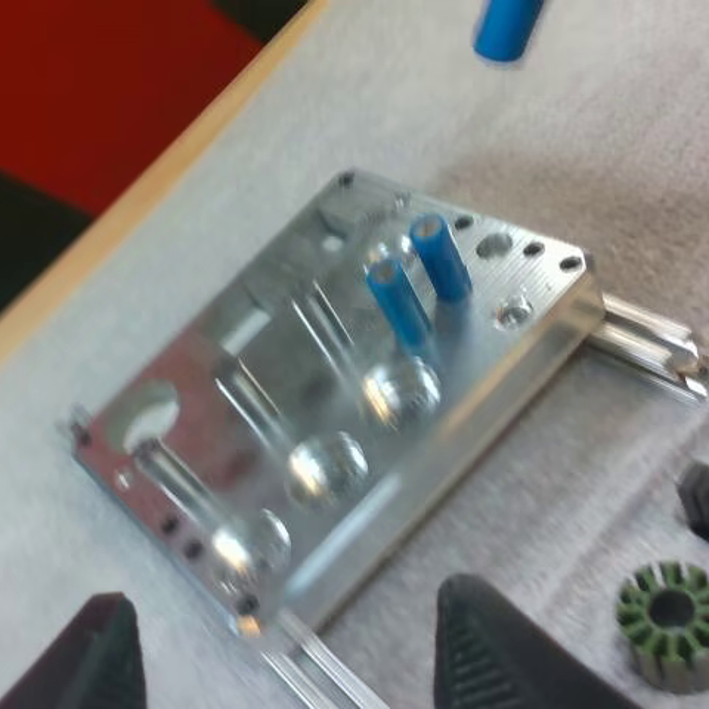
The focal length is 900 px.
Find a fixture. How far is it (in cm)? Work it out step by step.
Location: (355, 429)
Opposite edges: (204, 588), (565, 243)
Apparent size = √((565 − 204)² + (588 − 243)²) = 499 px
True size ≈ 23.3 cm
Distance from the camera = focal length × true size / apparent size = 900 × 23.3 / 499 = 42.0 cm
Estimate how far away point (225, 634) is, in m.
0.443
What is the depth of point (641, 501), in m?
0.395
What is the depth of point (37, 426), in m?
0.600
